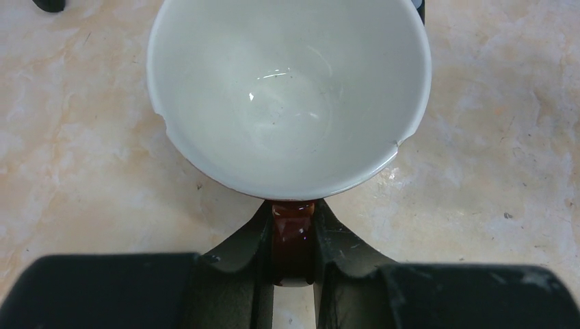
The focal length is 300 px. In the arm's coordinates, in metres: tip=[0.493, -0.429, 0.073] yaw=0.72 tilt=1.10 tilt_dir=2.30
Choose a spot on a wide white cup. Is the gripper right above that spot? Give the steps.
Wide white cup: pixel (287, 96)
Going straight down, the gripper lands at: (294, 202)
Gap right in the picture ≈ -0.005 m
Gap up in the picture ≈ 0.063 m
Picture right, in the arm's axes = (cos(yaw), sin(yaw)) = (cos(0.72), sin(0.72)) = (0.752, 0.659)
Picture up, in the arm's axes = (-sin(yaw), cos(yaw)) = (-0.659, 0.752)
Move = gap right × picture right + gap up × picture up = -0.005 × (0.752, 0.659) + 0.063 × (-0.659, 0.752) = (-0.045, 0.044) m
Goal = tip + move = (0.493, -0.429) + (-0.045, 0.044) = (0.448, -0.385) m
Distance to move = √((-0.045)² + 0.044²) = 0.063 m
Lined up (within 0.02 m)? 0.063 ≥ 0.02, so no
